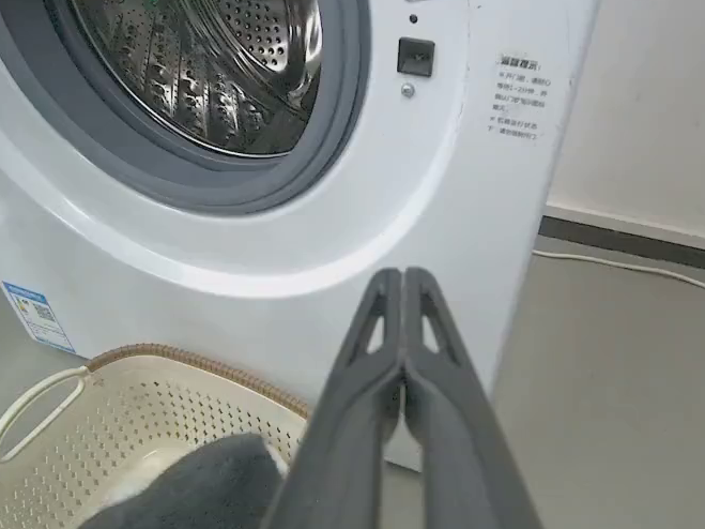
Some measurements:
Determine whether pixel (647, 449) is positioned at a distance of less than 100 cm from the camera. Yes.
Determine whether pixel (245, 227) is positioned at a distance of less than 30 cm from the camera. No.
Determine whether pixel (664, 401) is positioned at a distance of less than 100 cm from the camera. Yes.
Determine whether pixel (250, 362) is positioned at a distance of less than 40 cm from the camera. No.
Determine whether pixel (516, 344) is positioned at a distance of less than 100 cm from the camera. Yes.
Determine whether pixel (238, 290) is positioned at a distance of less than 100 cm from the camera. Yes.
